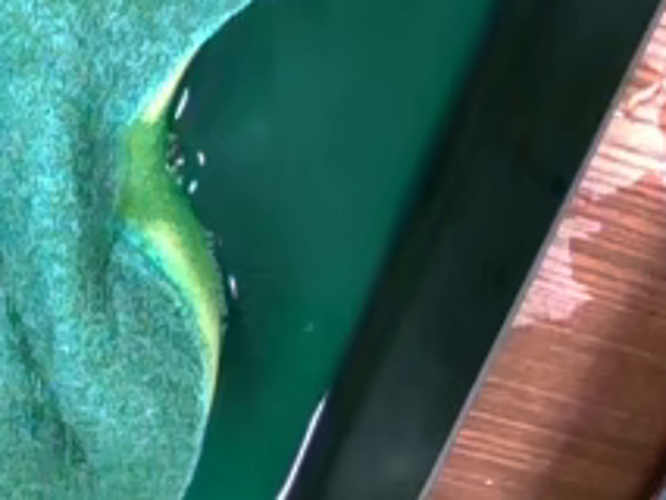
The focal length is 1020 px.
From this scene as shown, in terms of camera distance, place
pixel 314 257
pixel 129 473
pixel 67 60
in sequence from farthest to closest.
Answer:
pixel 314 257 → pixel 129 473 → pixel 67 60

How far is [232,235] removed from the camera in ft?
0.648

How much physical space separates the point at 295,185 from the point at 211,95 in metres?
0.024

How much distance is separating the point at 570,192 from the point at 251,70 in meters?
0.060

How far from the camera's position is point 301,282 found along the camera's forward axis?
20.4cm

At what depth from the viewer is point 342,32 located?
0.612 ft

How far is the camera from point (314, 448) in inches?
8.55

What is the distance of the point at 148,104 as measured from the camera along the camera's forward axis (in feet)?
0.506

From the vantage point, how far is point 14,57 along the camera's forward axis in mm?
145

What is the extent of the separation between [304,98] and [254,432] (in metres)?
0.073

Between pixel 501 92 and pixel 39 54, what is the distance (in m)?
0.084

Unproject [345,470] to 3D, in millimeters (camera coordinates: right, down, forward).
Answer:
(2, 44, 206)

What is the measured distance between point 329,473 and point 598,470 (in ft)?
0.223

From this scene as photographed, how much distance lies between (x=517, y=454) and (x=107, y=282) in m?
0.113

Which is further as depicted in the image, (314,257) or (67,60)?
(314,257)

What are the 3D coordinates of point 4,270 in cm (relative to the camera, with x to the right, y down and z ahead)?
(-5.3, 0.3, 15.7)

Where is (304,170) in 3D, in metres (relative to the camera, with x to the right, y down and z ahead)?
(-0.006, -0.015, 0.195)

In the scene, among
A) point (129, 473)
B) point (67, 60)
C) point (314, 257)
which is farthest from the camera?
point (314, 257)

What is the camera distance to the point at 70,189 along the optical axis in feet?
0.505

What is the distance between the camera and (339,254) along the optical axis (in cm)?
20.4

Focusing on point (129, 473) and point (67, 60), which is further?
point (129, 473)

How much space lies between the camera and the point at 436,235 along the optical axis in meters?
0.197
